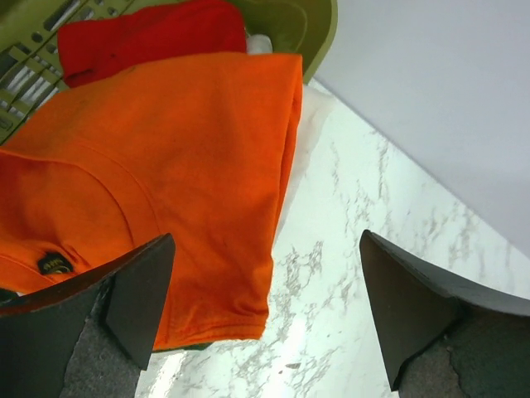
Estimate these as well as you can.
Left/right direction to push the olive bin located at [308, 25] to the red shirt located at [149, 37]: left.
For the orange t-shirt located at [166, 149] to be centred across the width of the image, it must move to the right.
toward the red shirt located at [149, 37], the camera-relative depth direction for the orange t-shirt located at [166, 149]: farther
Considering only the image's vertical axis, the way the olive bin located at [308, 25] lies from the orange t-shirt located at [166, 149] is up.
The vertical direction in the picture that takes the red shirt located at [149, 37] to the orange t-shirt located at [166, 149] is down.
